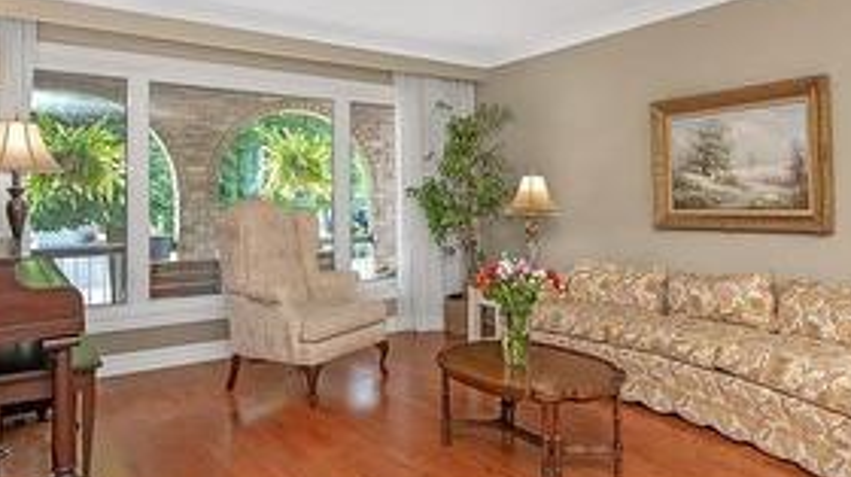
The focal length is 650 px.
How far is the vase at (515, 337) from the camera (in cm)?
291.2
